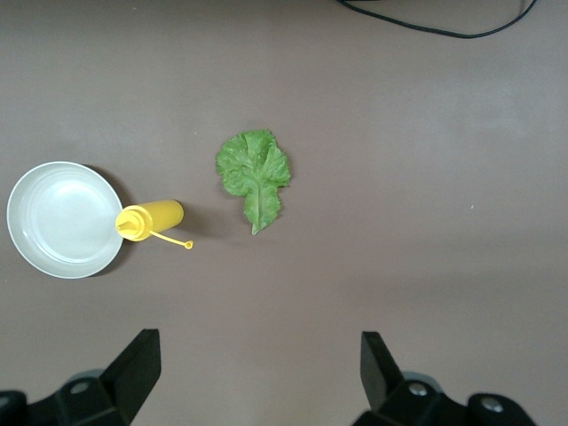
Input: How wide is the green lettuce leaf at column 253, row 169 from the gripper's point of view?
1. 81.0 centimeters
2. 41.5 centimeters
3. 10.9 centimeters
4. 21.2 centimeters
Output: 3.
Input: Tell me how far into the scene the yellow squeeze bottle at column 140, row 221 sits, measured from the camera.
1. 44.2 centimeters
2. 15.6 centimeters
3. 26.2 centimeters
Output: 1.
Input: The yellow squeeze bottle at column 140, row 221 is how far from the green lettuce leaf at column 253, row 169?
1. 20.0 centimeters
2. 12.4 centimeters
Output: 1.
